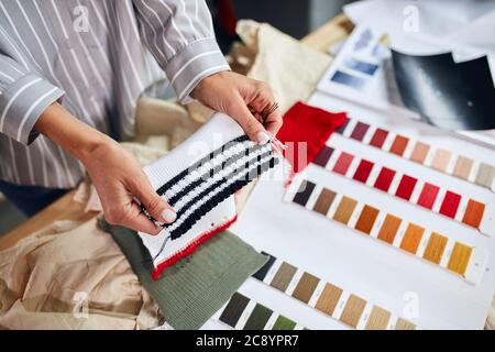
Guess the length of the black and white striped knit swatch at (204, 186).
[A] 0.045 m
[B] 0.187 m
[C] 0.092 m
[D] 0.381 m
B

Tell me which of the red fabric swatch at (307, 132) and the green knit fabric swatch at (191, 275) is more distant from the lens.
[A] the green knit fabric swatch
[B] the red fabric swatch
B

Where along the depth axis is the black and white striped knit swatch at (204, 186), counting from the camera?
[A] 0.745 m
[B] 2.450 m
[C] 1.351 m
A

